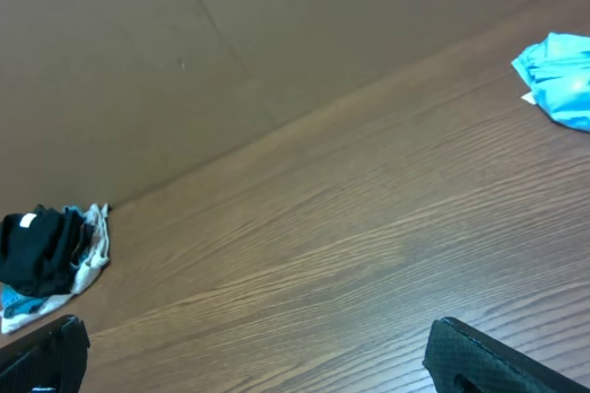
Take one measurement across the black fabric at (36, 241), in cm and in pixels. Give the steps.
Real span: about 19.0 cm
Edge pixels: (18, 291), (48, 209)
Apparent span = sqrt((48 - 18)^2 + (291 - 209)^2) = 87 px
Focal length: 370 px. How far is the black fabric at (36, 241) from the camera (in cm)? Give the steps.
Depth = focal length * real span / apparent span = 370 * 19.0 / 87 = 80.8 cm
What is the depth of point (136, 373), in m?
0.597
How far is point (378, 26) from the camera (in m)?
0.707
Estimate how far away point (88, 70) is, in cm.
73.5
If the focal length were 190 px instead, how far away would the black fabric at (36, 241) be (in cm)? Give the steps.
Depth = focal length * real span / apparent span = 190 * 19.0 / 87 = 41.5 cm
